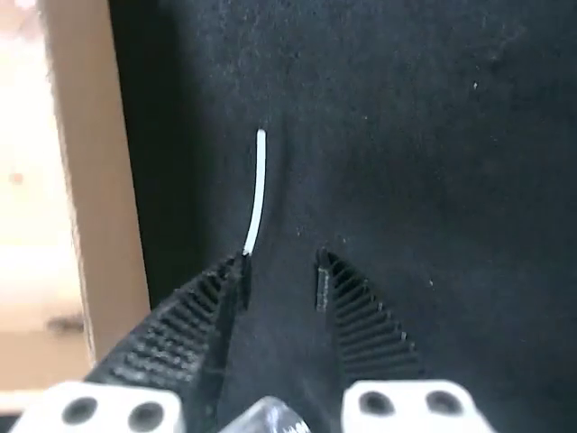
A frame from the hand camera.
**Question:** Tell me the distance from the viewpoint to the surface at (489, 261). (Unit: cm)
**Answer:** 16.2 centimetres.

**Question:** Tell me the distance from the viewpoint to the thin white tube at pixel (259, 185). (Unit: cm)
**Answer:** 16.8 centimetres.

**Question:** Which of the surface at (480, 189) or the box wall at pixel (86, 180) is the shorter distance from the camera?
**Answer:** The box wall at pixel (86, 180).

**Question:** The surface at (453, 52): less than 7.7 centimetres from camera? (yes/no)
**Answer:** No.

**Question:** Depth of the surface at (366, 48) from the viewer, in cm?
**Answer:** 15.7 centimetres.

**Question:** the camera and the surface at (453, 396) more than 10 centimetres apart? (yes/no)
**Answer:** No.

